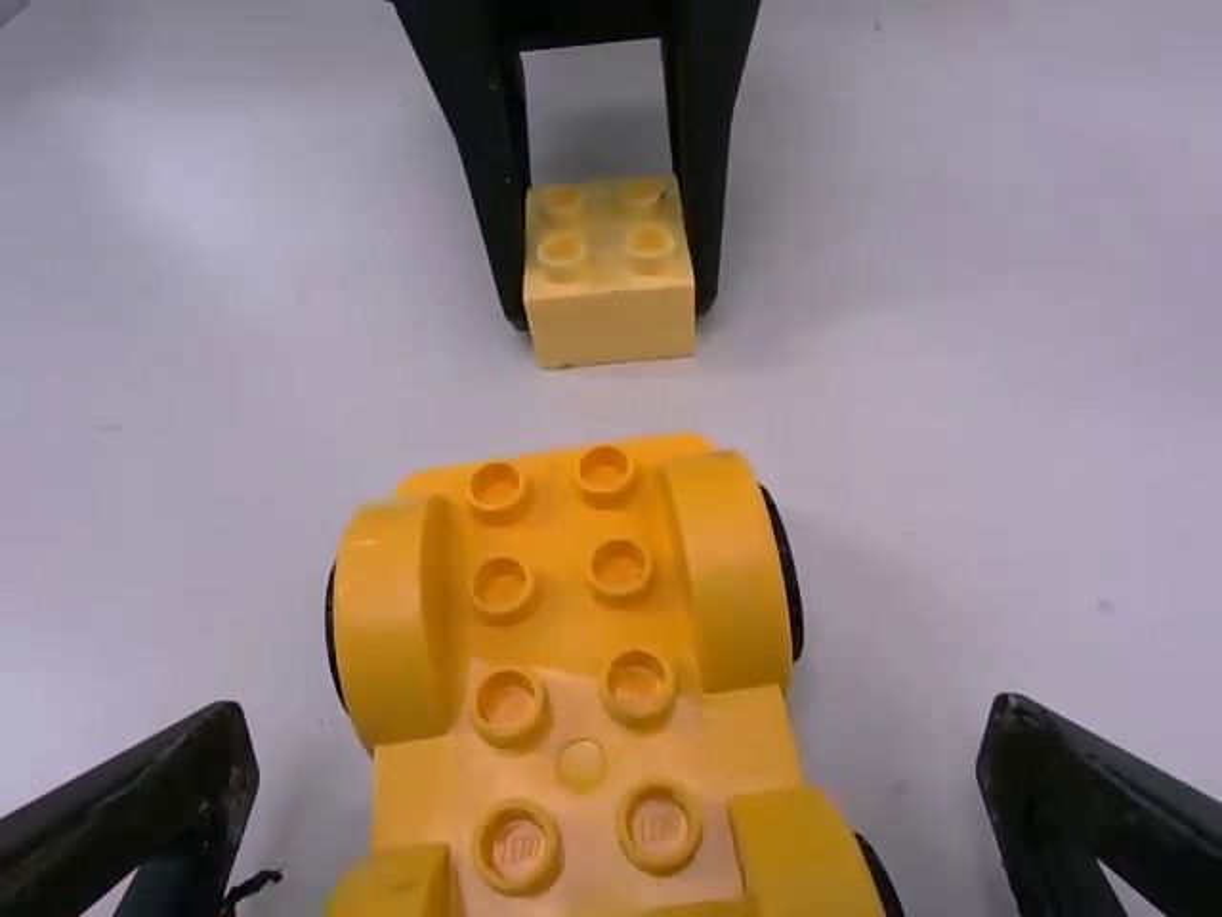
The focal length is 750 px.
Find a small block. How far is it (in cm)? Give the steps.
Pixel: (611, 331)
Edge pixels: (599, 180), (615, 362)
Apparent size = sqrt((615 - 599)^2 + (362 - 180)^2) = 183 px
True size: about 3.8 cm
Distance from the camera = focal length * true size / apparent size = 750 * 3.8 / 183 = 15.6 cm
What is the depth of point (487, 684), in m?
0.09
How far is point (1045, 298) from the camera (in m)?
0.15
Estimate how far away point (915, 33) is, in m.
0.22
